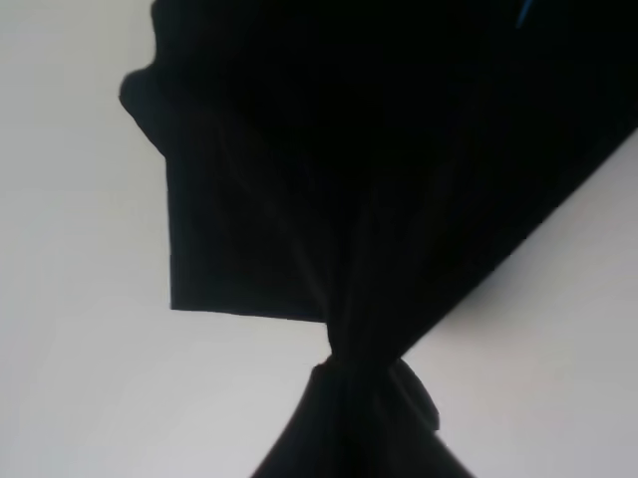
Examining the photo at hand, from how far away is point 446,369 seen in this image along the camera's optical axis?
0.282 m

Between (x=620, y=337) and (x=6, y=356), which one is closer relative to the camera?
(x=620, y=337)

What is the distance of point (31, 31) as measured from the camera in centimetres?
35.6

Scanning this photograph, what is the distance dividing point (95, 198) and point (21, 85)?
8.4 centimetres

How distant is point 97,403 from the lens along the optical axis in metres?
0.366

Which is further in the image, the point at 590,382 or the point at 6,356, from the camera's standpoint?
the point at 6,356

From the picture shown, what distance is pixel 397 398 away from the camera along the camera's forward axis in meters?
0.103

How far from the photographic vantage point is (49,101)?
35.6 centimetres

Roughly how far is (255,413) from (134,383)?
0.080 metres

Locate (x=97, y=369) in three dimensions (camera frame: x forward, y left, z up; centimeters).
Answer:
(36.3, 13.6, -7.6)

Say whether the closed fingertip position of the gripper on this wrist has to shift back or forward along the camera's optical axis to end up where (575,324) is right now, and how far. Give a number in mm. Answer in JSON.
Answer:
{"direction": "forward", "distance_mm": 136}

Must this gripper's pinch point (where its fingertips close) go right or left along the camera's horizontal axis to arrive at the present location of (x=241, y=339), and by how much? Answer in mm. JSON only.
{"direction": "left", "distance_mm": 48}

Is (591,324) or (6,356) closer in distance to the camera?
(591,324)

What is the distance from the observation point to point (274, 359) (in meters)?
0.317

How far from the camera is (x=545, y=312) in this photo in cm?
26.3

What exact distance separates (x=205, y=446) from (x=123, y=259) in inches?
4.56

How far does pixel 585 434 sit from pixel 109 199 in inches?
10.71

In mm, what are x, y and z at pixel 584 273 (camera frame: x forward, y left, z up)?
(255, -109, -13)

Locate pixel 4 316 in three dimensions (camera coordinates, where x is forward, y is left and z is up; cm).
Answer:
(38.6, 20.3, -4.6)

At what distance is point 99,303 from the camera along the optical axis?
35.8 centimetres

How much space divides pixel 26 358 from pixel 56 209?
9.9 cm

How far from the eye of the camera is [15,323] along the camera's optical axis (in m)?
0.384

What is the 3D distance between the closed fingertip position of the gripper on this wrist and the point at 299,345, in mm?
186

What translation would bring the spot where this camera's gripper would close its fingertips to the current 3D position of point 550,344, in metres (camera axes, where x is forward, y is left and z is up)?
(0.141, -0.095, -0.014)
